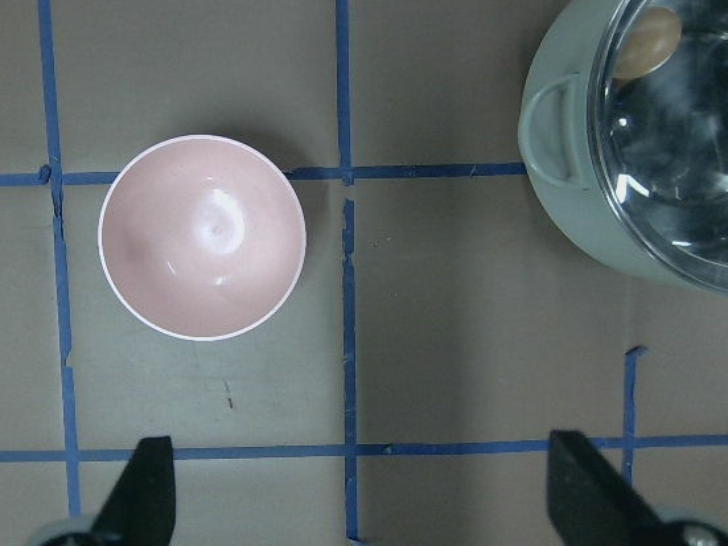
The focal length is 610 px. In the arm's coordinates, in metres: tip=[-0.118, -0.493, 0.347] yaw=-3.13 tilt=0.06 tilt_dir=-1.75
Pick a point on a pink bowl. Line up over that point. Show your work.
Pink bowl: at (201, 238)
Going straight down, the gripper lands at: (322, 278)
Error right in the image ≈ -0.099 m
Error up in the image ≈ 0.036 m
Image right, in the arm's axes = (cos(yaw), sin(yaw)) = (cos(-3.13), sin(-3.13)) = (-1.000, -0.012)
Image up, in the arm's axes = (-sin(yaw), cos(yaw)) = (0.012, -1.000)
Move = error right × image right + error up × image up = -0.099 × (-1.000, -0.012) + 0.036 × (0.012, -1.000) = (0.099, -0.035) m
Goal = tip + move = (-0.118, -0.493) + (0.099, -0.035) = (-0.019, -0.528) m
Distance to move = √(0.099² + (-0.035)²) = 0.105 m
Lined up before the move (within 0.02 m)? 0.105 ≥ 0.02, so no
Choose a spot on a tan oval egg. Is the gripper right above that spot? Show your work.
Tan oval egg: at (653, 37)
Going straight down, the gripper lands at: (322, 278)
Error right in the image ≈ 0.232 m
Error up in the image ≈ 0.174 m
Image right, in the arm's axes = (cos(yaw), sin(yaw)) = (cos(-3.13), sin(-3.13)) = (-1.000, -0.012)
Image up, in the arm's axes = (-sin(yaw), cos(yaw)) = (0.012, -1.000)
Move = error right × image right + error up × image up = 0.232 × (-1.000, -0.012) + 0.174 × (0.012, -1.000) = (-0.230, -0.177) m
Goal = tip + move = (-0.118, -0.493) + (-0.230, -0.177) = (-0.348, -0.670) m
Distance to move = √((-0.230)² + (-0.177)²) = 0.290 m
Lined up (within 0.02 m)? 0.290 ≥ 0.02, so no
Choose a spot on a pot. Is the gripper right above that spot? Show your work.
Pot: at (624, 119)
Going straight down, the gripper lands at: (322, 278)
Error right in the image ≈ 0.229 m
Error up in the image ≈ 0.122 m
Image right, in the arm's axes = (cos(yaw), sin(yaw)) = (cos(-3.13), sin(-3.13)) = (-1.000, -0.012)
Image up, in the arm's axes = (-sin(yaw), cos(yaw)) = (0.012, -1.000)
Move = error right × image right + error up × image up = 0.229 × (-1.000, -0.012) + 0.122 × (0.012, -1.000) = (-0.228, -0.125) m
Goal = tip + move = (-0.118, -0.493) + (-0.228, -0.125) = (-0.346, -0.618) m
Distance to move = √((-0.228)² + (-0.125)²) = 0.260 m
Lined up (within 0.02 m)? 0.260 ≥ 0.02, so no
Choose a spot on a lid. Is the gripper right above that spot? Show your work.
Lid: at (658, 82)
Going straight down, the gripper lands at: (322, 278)
Error right in the image ≈ 0.255 m
Error up in the image ≈ 0.149 m
Image right, in the arm's axes = (cos(yaw), sin(yaw)) = (cos(-3.13), sin(-3.13)) = (-1.000, -0.012)
Image up, in the arm's axes = (-sin(yaw), cos(yaw)) = (0.012, -1.000)
Move = error right × image right + error up × image up = 0.255 × (-1.000, -0.012) + 0.149 × (0.012, -1.000) = (-0.253, -0.152) m
Goal = tip + move = (-0.118, -0.493) + (-0.253, -0.152) = (-0.371, -0.645) m
Distance to move = √((-0.253)² + (-0.152)²) = 0.295 m
Lined up (within 0.02 m)? 0.295 ≥ 0.02, so no
